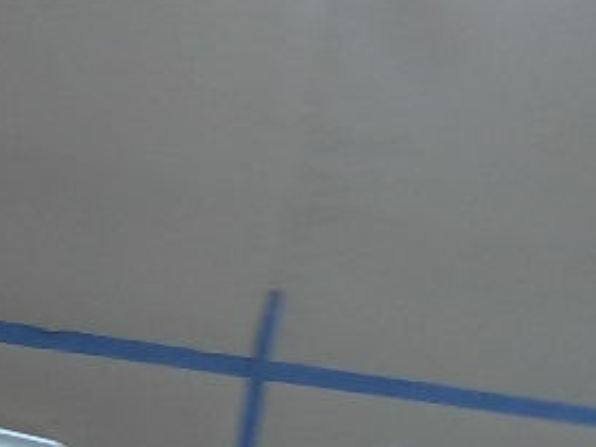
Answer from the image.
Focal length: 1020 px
- What depth would a depth sensor at the camera report for the surface at (298, 118)?
a: 49 centimeters
b: 90 centimeters
c: 27 centimeters
d: 165 centimeters
- a
- What's the distance from my viewpoint to the surface at (254, 256)?
a: 29 centimeters
b: 79 centimeters
c: 48 centimeters
- c
- Tell me the distance from the viewpoint to the surface at (315, 192).
a: 102 centimeters
b: 71 centimeters
c: 49 centimeters
- c
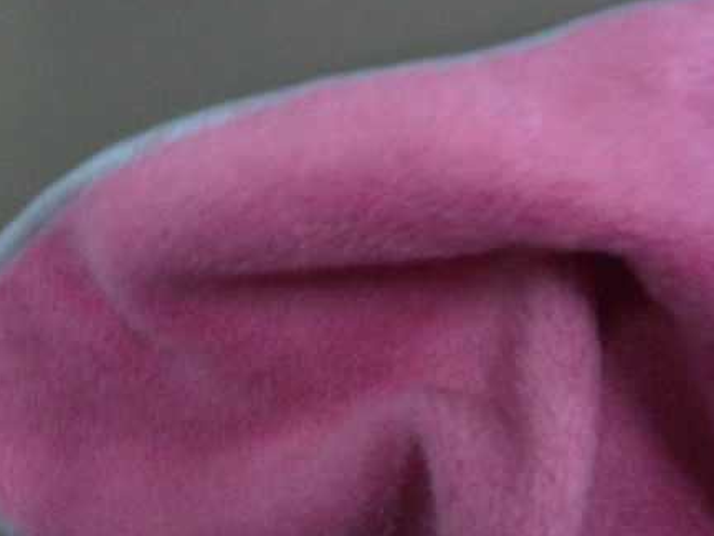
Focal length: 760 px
- What depth would a depth sensor at the camera report for the surface at (55, 30)?
a: 8 centimeters
b: 15 centimeters
c: 4 centimeters
- b
- What's the distance from my viewpoint to the surface at (129, 323)?
a: 16 centimeters
b: 22 centimeters
- a
- Tell me the distance from the viewpoint to the surface at (2, 146).
a: 9 centimeters
b: 16 centimeters
c: 5 centimeters
- b
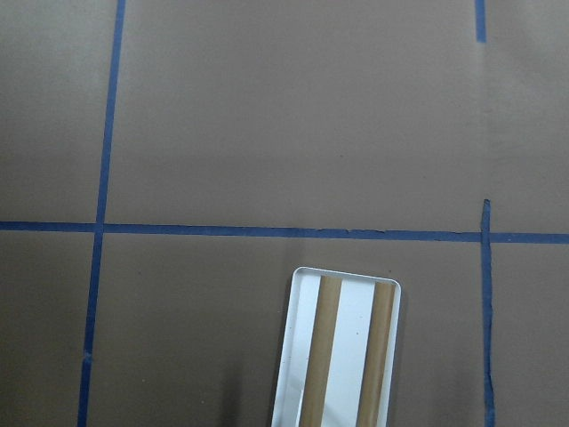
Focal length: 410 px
- What depth would a depth sensor at the camera report for the surface at (24, 358)?
a: 21 centimeters
b: 91 centimeters
c: 188 centimeters
d: 44 centimeters
- d
- What's the distance from my viewpoint to the surface at (38, 308)?
a: 44 centimeters
b: 31 centimeters
- a
- Tell me the distance from the viewpoint to the surface at (360, 313).
a: 41 centimeters
b: 67 centimeters
- a
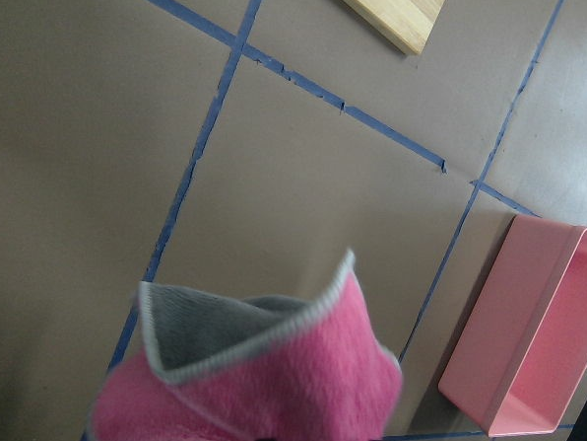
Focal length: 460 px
- What depth would a depth sensor at the camera report for the surface at (517, 150)?
a: 91 centimeters
b: 65 centimeters
- b
- What's the distance from my viewpoint to the surface at (1, 130)?
a: 68 centimeters
b: 46 centimeters
c: 31 centimeters
d: 21 centimeters
- c
- Tell me the distance from the viewpoint to the surface at (136, 178).
a: 57 centimeters
b: 37 centimeters
c: 89 centimeters
- b
